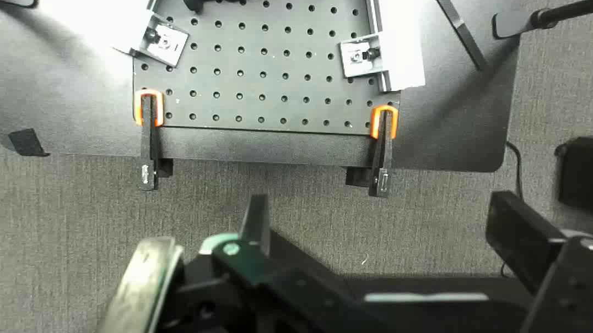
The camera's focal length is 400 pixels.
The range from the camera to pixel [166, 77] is forty-five centimetres.
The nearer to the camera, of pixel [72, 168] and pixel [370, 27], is pixel [370, 27].
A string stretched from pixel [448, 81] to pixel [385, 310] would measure forty-six centimetres.
